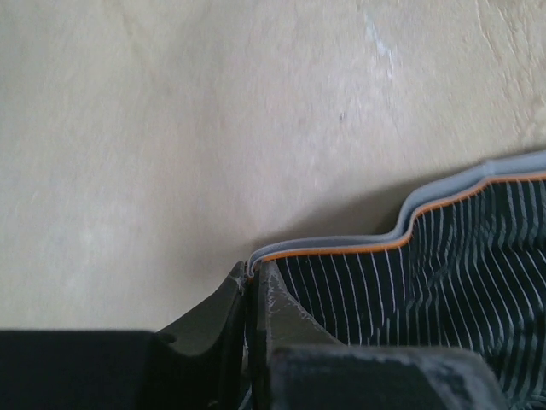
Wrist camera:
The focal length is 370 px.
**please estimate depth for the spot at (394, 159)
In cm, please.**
16.9 cm, roughly.

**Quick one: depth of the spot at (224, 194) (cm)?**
Looks like 15.4 cm.

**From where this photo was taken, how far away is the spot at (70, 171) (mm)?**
I'd say 138 mm.

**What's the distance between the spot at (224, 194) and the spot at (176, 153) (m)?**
About 0.026 m.

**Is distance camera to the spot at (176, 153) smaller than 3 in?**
No

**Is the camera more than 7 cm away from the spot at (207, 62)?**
Yes

